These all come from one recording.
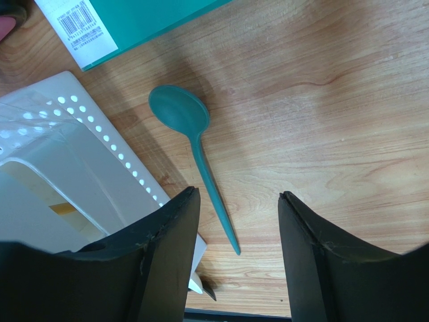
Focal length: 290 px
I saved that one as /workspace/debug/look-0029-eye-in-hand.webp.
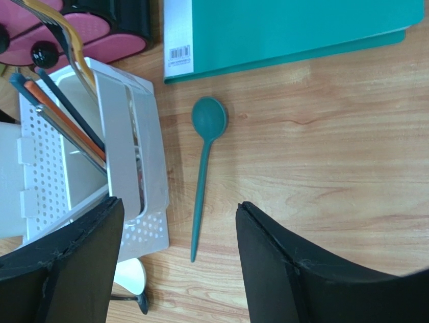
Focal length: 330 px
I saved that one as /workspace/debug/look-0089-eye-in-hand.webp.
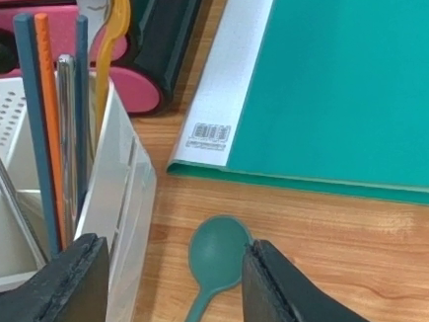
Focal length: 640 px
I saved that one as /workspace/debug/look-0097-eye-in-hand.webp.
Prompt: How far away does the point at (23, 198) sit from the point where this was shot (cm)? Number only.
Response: 29.5

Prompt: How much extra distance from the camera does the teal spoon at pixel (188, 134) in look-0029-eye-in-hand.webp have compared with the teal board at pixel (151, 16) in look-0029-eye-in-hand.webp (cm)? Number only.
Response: 4.8

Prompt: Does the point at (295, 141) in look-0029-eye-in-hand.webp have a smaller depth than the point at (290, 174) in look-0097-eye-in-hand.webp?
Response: yes

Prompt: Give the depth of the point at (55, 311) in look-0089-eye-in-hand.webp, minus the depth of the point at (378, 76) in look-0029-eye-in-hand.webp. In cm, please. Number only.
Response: -7.6

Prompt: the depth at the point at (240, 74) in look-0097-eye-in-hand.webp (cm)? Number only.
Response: 45.0

